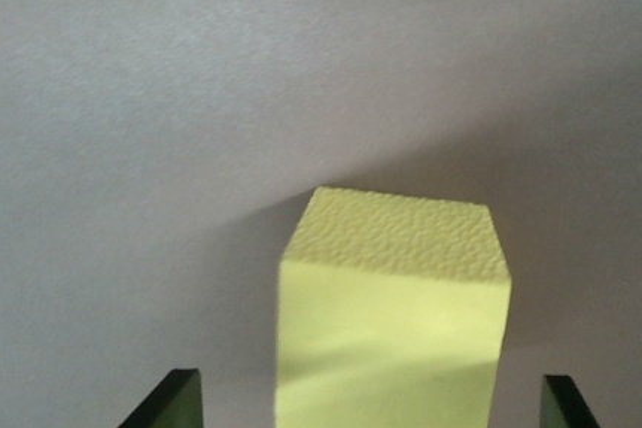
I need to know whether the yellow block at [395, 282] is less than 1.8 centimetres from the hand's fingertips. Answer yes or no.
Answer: No.
